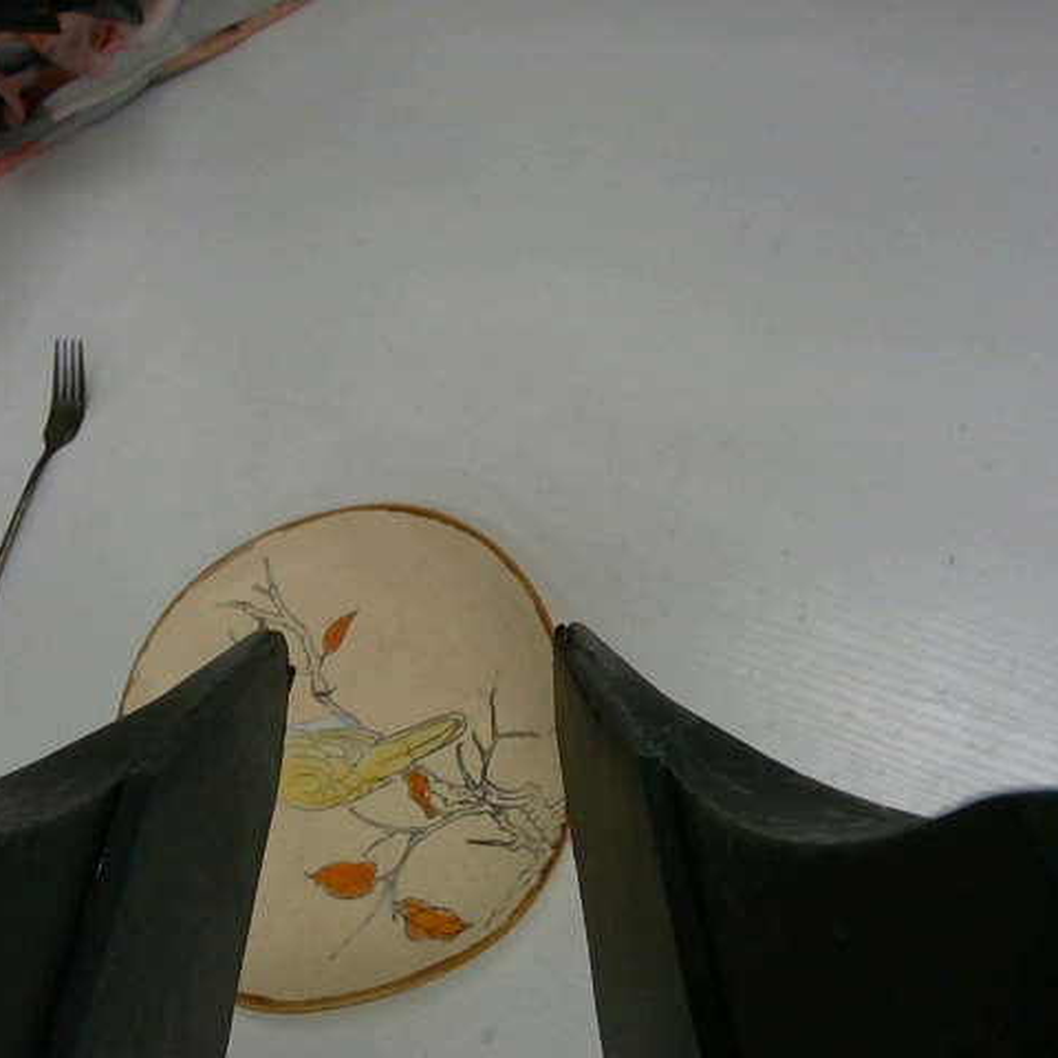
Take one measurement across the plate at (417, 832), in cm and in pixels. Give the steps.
True span ≈ 19.3 cm
Edges: (280, 530), (458, 964)
Span in the image = √((458 - 280)² + (964 - 530)²) = 469 px
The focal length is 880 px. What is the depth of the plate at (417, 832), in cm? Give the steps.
Distance = focal length · true span / span in the image = 880 · 19.3 / 469 = 36.2 cm
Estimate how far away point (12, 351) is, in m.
0.524
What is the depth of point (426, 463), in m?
0.411
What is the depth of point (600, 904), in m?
0.098
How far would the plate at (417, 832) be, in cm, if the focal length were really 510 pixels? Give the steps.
Distance = focal length · true span / span in the image = 510 · 19.3 / 469 = 21.0 cm
